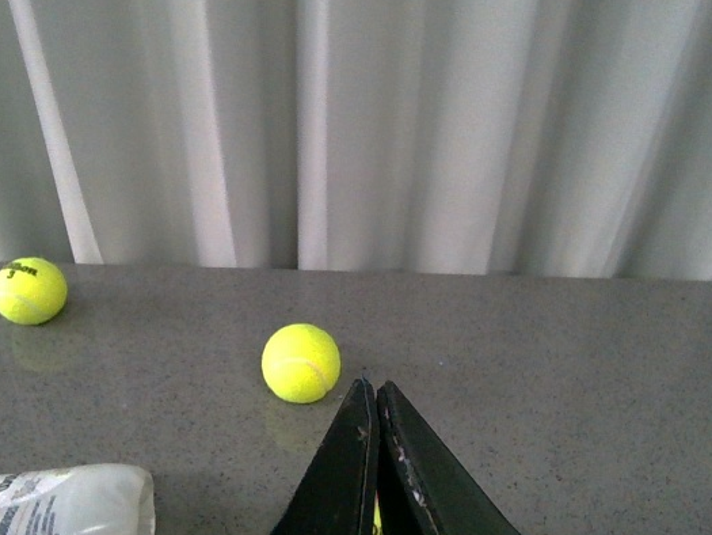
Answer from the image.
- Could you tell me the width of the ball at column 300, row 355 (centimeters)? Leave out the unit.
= 6.6
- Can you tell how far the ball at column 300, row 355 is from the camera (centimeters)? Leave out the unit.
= 45.0
